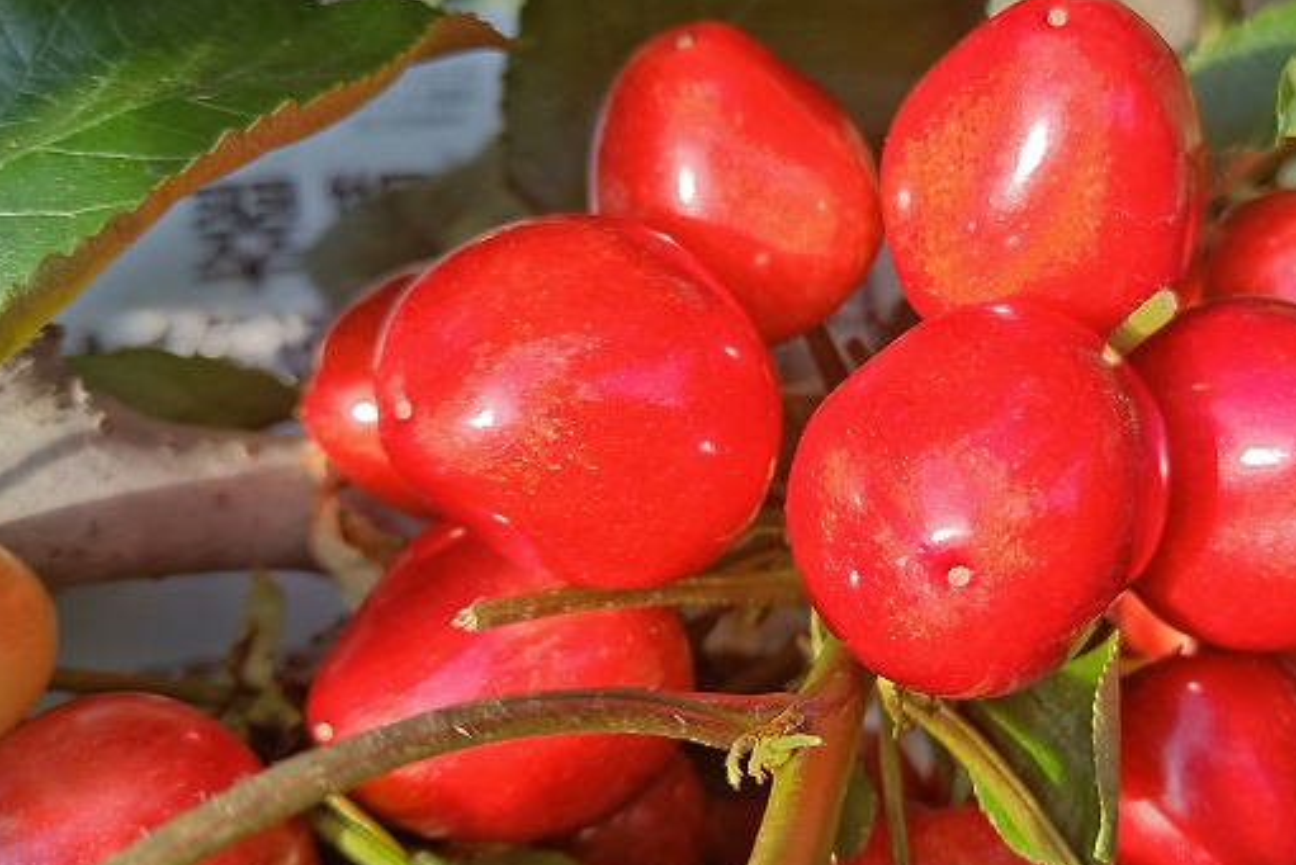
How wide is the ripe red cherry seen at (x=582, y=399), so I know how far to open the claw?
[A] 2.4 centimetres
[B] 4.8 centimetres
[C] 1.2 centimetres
A
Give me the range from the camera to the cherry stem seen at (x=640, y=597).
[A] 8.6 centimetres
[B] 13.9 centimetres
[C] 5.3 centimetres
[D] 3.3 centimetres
B
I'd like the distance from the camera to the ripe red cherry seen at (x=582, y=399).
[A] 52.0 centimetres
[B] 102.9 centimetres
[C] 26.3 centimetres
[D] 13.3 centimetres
D
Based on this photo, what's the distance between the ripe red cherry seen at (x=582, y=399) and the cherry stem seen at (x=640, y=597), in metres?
0.014 metres
